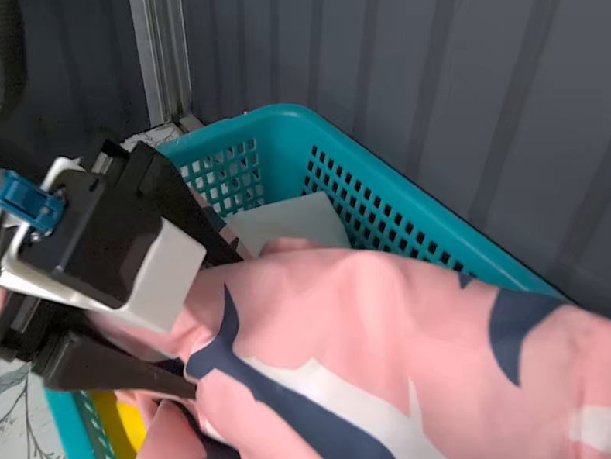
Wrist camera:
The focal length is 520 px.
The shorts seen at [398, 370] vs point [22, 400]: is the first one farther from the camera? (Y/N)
N.
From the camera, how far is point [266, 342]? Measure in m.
0.212 metres.
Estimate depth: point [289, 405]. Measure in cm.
20.2 centimetres.
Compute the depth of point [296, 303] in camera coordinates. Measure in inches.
8.5 inches.
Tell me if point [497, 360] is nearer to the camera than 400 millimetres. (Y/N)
Y.
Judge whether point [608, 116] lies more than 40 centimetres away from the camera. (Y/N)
N.
